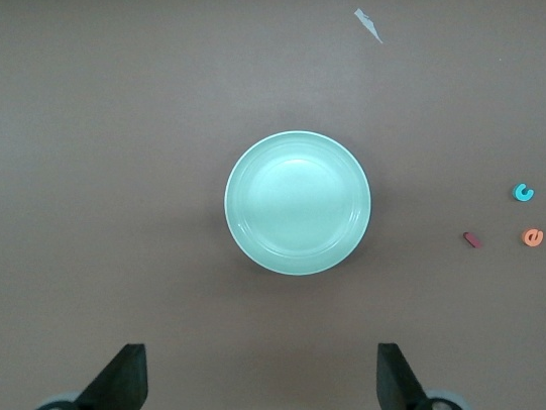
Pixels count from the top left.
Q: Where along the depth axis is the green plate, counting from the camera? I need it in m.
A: 0.547 meters
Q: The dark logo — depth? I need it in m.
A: not found
